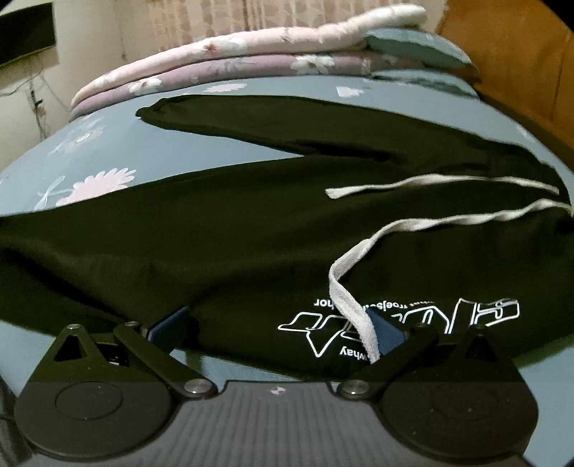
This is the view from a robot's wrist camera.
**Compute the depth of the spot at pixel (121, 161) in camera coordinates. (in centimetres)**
Maybe 36.2 cm.

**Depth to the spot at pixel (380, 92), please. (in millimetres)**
The camera is 558 mm from the spot at pixel (380, 92).

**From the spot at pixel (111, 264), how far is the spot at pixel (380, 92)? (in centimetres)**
Looks like 67.4 cm.

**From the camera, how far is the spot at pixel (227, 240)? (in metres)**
It's 0.193 m away.

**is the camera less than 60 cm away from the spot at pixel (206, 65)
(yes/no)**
no

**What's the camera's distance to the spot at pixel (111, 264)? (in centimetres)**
Estimated at 18.1 cm.

